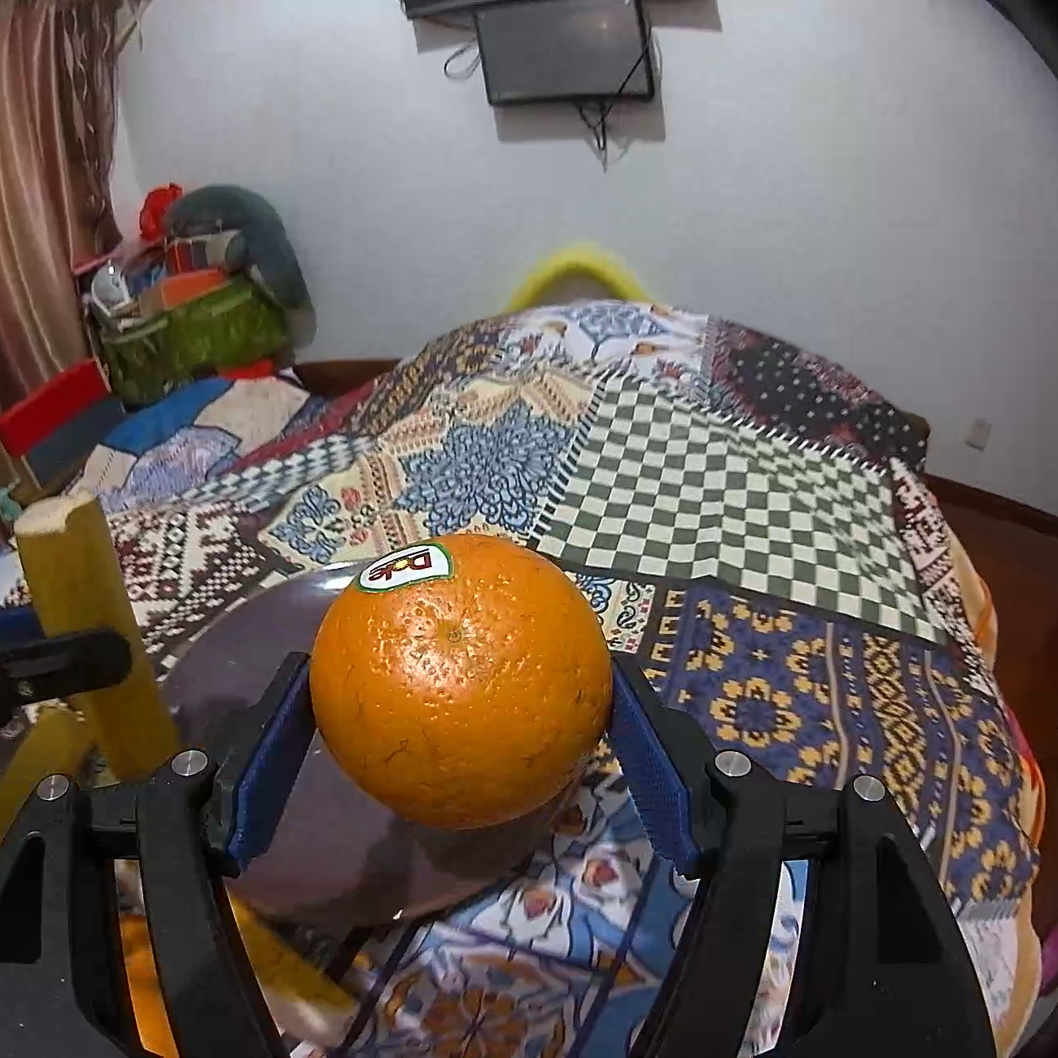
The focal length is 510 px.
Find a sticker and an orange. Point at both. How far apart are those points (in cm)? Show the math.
Sticker: at (428, 560), depth ≈ 10.0 cm
Orange: at (460, 670), depth ≈ 8.5 cm
Gap in the image plane ≈ 1.9 cm
Depth gap = 10.0 - 8.5 = 1.5 cm
Straight-line distance = √(gap in the image plane² + depth gap²) = √(1.9² + 1.5²) = 2.4 cm
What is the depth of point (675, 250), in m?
1.00
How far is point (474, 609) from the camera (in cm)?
9.1
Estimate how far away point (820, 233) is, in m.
0.79
